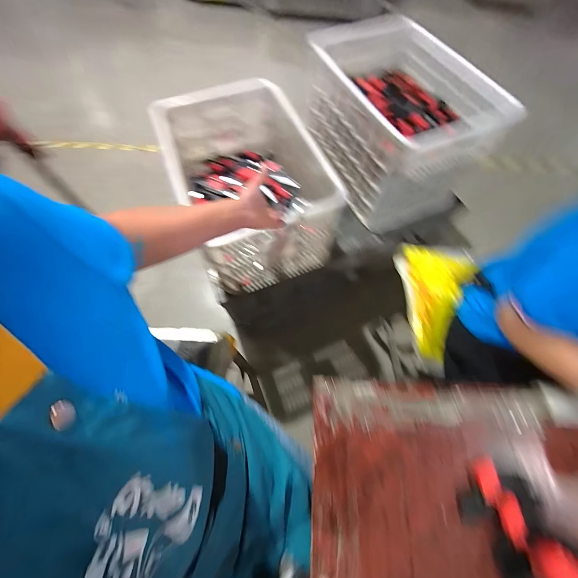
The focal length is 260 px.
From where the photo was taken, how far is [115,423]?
0.177 metres

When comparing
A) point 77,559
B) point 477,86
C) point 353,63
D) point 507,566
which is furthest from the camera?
point 353,63

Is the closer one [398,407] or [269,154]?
[398,407]

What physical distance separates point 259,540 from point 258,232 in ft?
1.978

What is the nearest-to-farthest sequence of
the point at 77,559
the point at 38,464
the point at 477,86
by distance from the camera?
the point at 38,464 < the point at 77,559 < the point at 477,86

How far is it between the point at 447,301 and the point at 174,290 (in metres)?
1.289

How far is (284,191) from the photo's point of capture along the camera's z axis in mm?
1010

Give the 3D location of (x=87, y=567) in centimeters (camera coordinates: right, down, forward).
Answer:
(-13.3, 18.5, 17.4)

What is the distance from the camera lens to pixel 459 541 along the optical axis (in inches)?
15.56

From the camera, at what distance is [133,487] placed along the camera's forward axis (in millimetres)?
193

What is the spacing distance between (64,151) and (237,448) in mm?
2135

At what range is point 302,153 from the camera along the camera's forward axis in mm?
1105

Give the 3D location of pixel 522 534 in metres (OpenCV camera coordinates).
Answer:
(0.345, 0.362, 0.383)

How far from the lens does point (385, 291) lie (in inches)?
62.38

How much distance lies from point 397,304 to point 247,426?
133.8cm

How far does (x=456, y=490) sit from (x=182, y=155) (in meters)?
1.261

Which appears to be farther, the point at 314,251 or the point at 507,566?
the point at 314,251

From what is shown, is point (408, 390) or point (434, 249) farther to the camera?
point (434, 249)

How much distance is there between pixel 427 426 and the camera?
0.460 m

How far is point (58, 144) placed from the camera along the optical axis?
63.78 inches

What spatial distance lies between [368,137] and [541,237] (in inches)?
22.02

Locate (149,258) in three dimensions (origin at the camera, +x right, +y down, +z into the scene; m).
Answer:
(-0.229, -0.050, 0.431)

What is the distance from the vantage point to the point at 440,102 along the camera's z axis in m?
0.926
